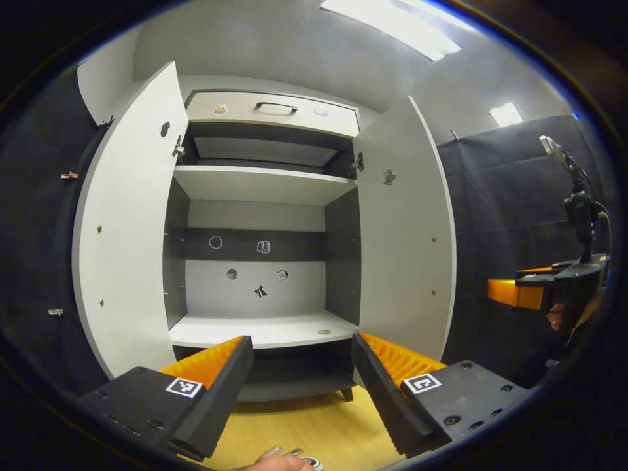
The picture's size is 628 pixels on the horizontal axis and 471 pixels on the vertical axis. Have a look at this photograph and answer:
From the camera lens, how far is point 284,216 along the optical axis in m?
0.712

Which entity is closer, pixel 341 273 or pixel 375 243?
pixel 375 243

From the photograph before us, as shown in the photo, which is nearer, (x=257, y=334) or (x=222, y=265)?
(x=257, y=334)

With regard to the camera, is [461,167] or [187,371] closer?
[187,371]

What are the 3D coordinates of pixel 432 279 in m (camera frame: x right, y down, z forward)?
(0.202, 0.083, 0.307)

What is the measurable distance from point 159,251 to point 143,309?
0.155 m

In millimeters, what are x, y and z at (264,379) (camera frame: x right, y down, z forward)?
(-142, 503, 490)

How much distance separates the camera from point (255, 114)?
46.6cm

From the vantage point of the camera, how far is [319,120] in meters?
0.517

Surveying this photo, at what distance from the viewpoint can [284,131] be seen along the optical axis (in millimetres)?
518

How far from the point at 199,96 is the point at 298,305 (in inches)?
33.22

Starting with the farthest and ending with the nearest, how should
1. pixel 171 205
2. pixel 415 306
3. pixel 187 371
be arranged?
pixel 171 205
pixel 415 306
pixel 187 371

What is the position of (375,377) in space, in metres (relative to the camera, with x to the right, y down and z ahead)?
(0.037, 0.090, 0.089)

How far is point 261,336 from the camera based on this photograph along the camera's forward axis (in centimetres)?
44.3

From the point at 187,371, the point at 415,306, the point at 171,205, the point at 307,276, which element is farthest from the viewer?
the point at 307,276

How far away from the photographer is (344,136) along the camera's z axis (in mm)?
539

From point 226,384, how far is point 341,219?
59.1 cm

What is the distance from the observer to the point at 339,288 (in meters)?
0.623

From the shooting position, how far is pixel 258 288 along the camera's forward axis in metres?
0.652

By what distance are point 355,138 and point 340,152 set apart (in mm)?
100

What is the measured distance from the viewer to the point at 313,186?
0.561 metres

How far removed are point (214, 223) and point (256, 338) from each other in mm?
434

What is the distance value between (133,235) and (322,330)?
0.492m
